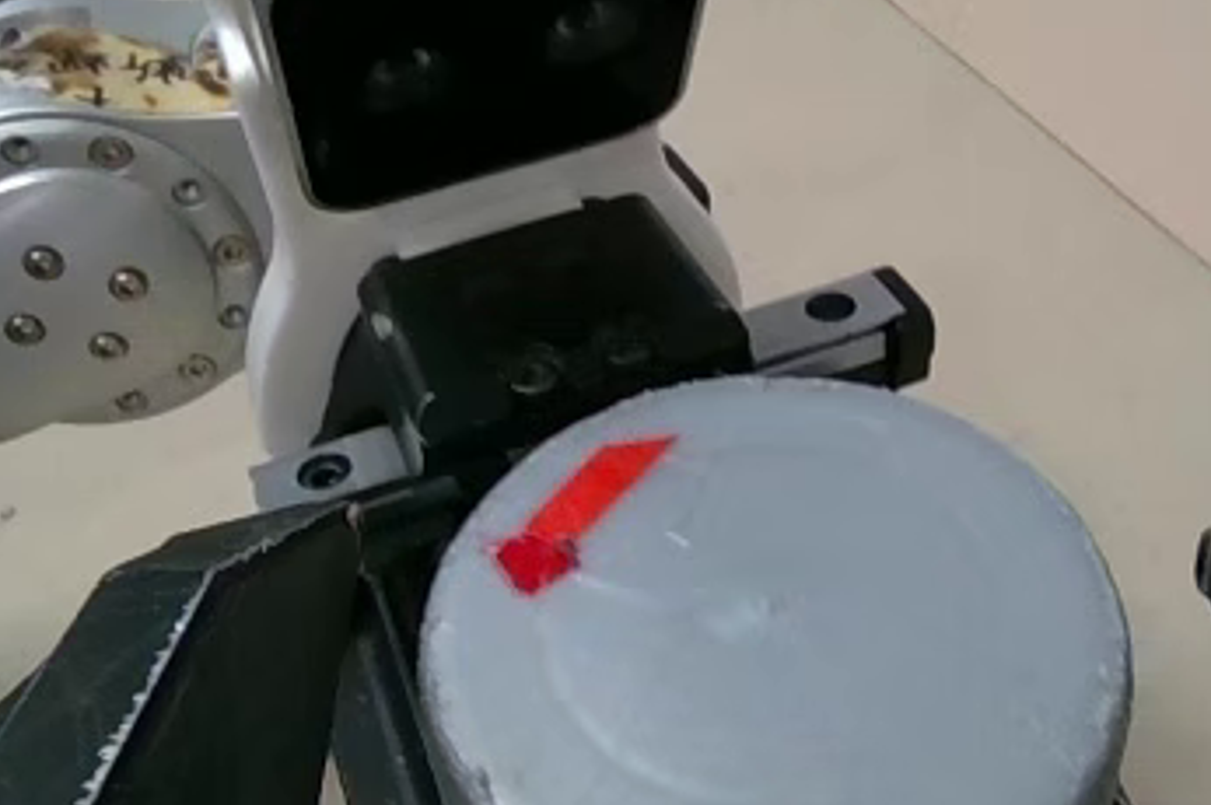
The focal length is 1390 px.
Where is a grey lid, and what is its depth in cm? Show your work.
Location: (782, 631)
Opposite edges: (425, 693), (1128, 693)
Size in the image = 1128 − 425 = 703 px
Actual size ≈ 4.6 cm
Distance from the camera = focal length × actual size ÷ size in the image = 1390 × 4.6 ÷ 703 = 9.1 cm
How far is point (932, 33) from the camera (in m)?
0.54
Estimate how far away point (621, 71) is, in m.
0.14
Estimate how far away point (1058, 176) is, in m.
0.47
